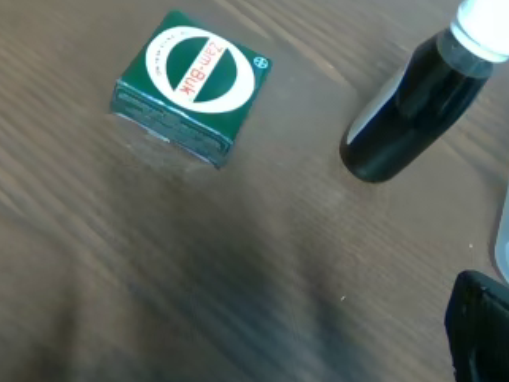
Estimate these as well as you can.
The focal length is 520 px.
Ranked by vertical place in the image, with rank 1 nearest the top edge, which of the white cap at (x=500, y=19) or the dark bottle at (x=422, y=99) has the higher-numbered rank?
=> the dark bottle
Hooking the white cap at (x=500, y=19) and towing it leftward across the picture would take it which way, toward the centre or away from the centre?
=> toward the centre
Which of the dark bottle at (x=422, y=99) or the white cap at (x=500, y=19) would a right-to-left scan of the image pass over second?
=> the dark bottle
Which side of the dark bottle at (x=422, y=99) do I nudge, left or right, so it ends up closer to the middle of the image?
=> right
